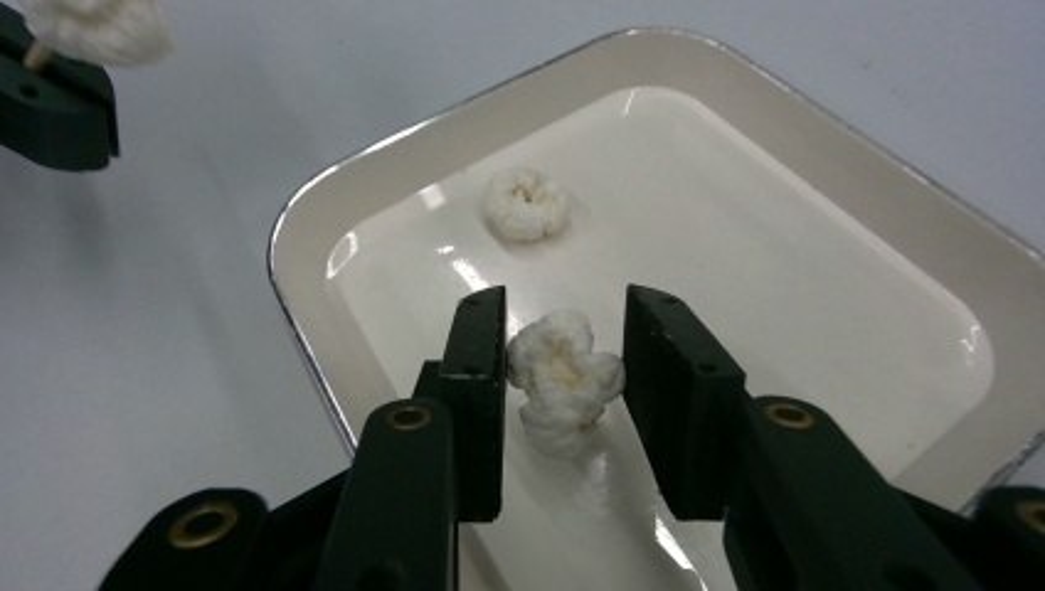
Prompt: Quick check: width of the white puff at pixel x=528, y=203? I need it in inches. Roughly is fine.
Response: 1in.

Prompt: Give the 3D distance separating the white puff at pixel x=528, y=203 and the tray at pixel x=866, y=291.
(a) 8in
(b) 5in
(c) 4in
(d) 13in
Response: c

